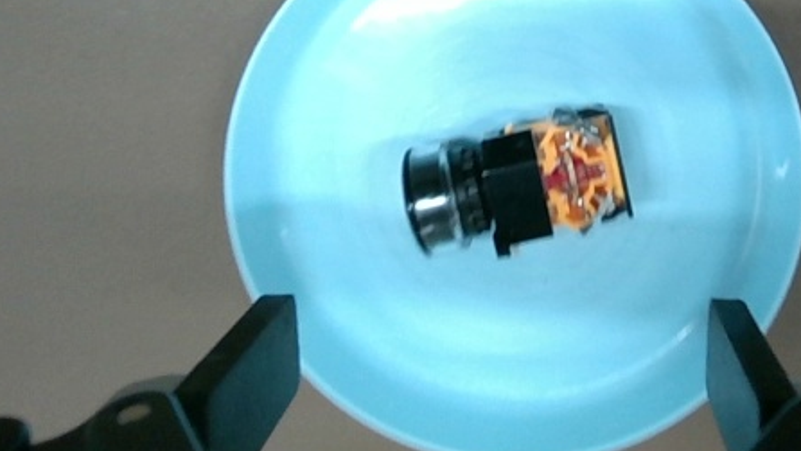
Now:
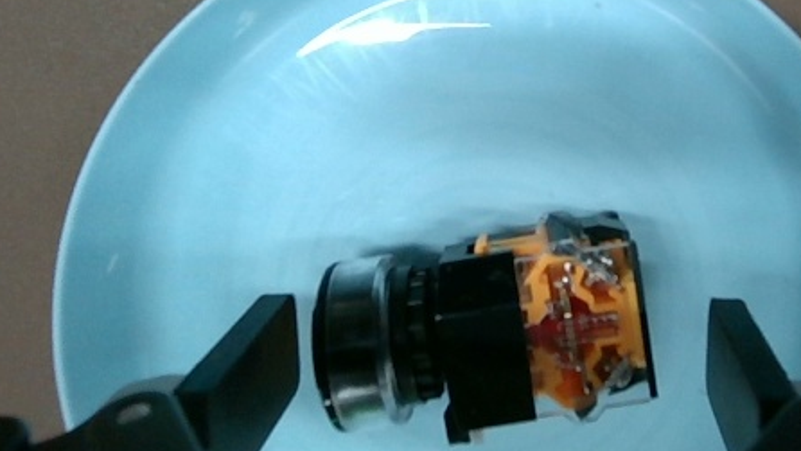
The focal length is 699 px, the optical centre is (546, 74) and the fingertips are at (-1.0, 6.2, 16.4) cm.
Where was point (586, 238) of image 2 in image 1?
[579, 116]
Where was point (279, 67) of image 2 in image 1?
[359, 19]
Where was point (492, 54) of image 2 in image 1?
out of view
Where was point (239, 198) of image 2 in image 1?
[339, 112]
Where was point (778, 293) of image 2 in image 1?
[719, 158]
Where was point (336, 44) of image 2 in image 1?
[398, 0]
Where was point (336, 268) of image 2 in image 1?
[412, 151]
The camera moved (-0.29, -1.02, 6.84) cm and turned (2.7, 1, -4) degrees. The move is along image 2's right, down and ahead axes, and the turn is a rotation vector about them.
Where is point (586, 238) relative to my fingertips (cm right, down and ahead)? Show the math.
Same point in image 1: (579, 116)
Lens distortion: small
Corrected for the turn = (579, 116) rotated by (-2.7, -1, 4) degrees = (563, 151)
Parallax in y = 151 - 238 = -87 px
Pixels from centre = 151 - 74 = 77 px
Depth = (focal length * move down - pixels from centre * move ahead) / parallax = (699 * (-1.02) - 77 * 6.84) / (-87) = (-712.98 - 526.68) / (-87) = -1239.66 / (-87) = 14.2 cm
Right of the camera = (x - centre x) * depth / focal length = (586 - 546) * 14.2 / 699 = 0.8 cm
Down from the camera = (y - centre y) * depth / focal length = (238 - 74) * 14.2 / 699 = 3.3 cm
Offset = (right, down, depth) - fingertips = (0.8, 3.3, 14.2) - (-1.0, 6.2, 16.4) = (1.8, -2.9, -2.2) cm
Is that point where the fingertips would close? no
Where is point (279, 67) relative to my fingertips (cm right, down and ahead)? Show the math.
Same point in image 1: (359, 19)
Lens distortion: small
Corrected for the turn = (359, 19) rotated by (-2.7, -1, 4) degrees = (350, 38)
Parallax in x = 350 - 279 = 71 px
Pixels from centre = 350 - 546 = -196 px
Depth = (focal length * move right - pixels from centre * move ahead) / parallax = (699 * (-0.29) - (-196) * 6.84) / 71 = (-202.71 - (-1340.64)) / 71 = 1137.93 / 71 = 16.0 cm
Right of the camera = (x - centre x) * depth / focal length = (279 - 546) * 16.0 / 699 = -6.1 cm
Down from the camera = (y - centre y) * depth / focal length = (67 - 74) * 16.0 / 699 = -0.2 cm
Offset = (right, down, depth) - fingertips = (-6.1, -0.2, 16.0) - (-1.0, 6.2, 16.4) = (-5.1, -6.4, -0.4) cm
Is that point where the fingertips would close? no
